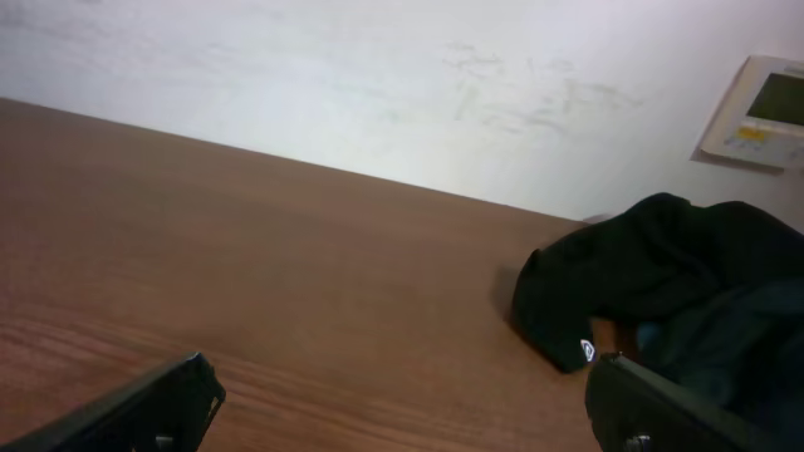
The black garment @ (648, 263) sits 40.3 centimetres from the gripper's fingertips.
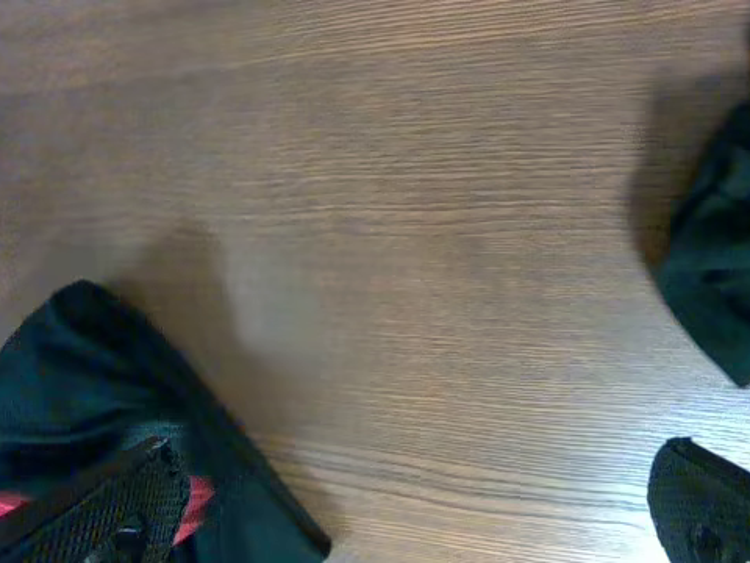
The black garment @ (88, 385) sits 29.5 centimetres from the gripper's fingertips.
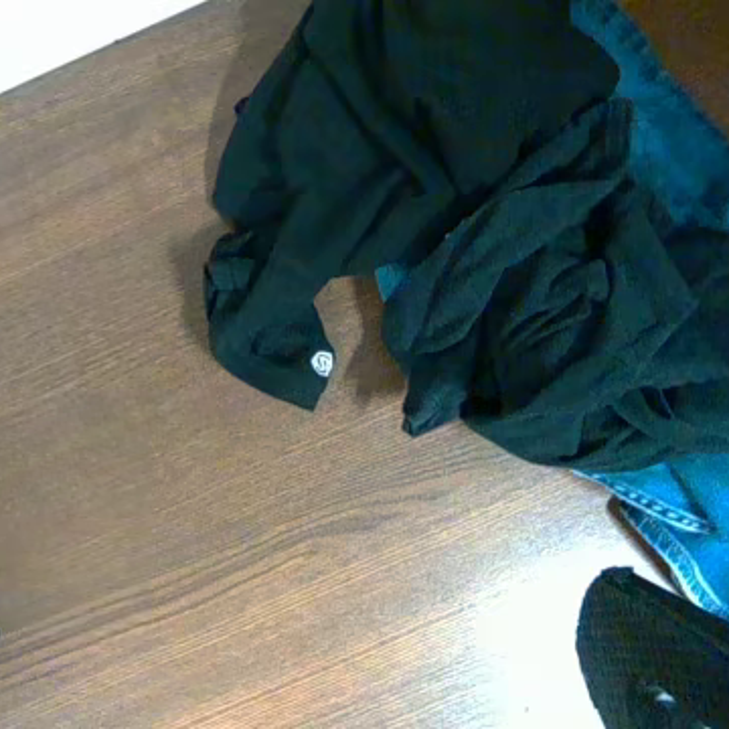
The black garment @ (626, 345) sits 32.7 centimetres from the gripper's fingertips.
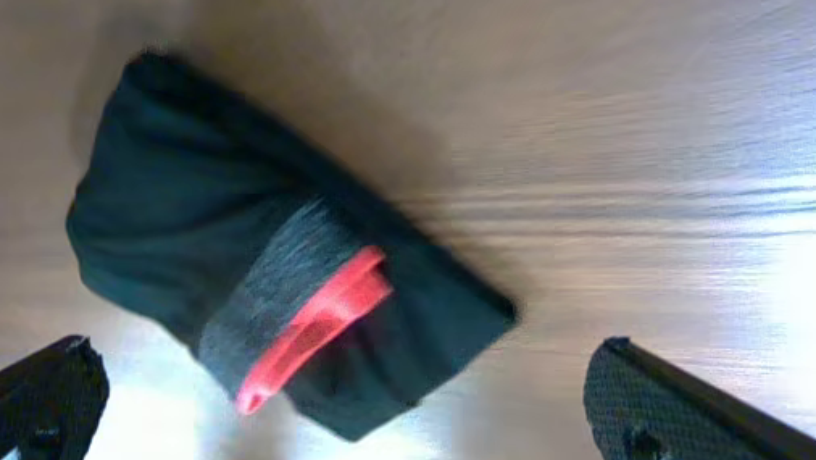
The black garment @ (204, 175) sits 19.3 centimetres from the gripper's fingertips.
